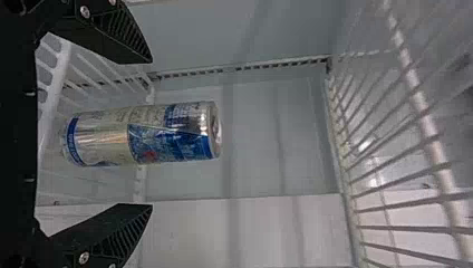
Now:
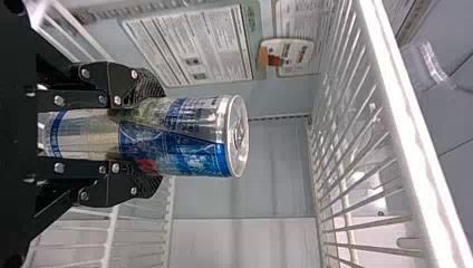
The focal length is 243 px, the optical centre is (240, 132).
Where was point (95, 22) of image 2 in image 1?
out of view
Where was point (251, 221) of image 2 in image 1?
[252, 200]
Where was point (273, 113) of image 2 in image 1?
[280, 57]
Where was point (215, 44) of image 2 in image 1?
out of view
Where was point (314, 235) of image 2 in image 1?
[340, 215]
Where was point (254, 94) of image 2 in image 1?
[258, 19]
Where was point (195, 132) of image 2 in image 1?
moved
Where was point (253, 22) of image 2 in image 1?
out of view
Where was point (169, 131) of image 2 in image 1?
moved
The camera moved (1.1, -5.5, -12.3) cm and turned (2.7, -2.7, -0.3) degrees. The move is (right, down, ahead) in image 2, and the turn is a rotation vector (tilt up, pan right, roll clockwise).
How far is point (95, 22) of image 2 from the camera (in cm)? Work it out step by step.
Same point in image 1: out of view, so can't triangulate
Depth ≈ 27.7 cm
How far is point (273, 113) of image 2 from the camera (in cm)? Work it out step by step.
Same point in image 1: (280, 57)
Lens distortion: small
With the camera's turn undone = (280, 57) rotated by (-2.7, 2.7, 0.3) degrees = (292, 69)
Disparity in y = 69 - 113 = -44 px
Pixels from centre = 69 - 132 = -63 px
Depth = (focal length × move down - pixels from centre × move ahead) / disparity = (243 × (-5.5) - (-63) × (-12.3)) / (-44) = (-1336.5 - 774.9) / (-44) = -2111.4 / (-44) = 48.0 cm
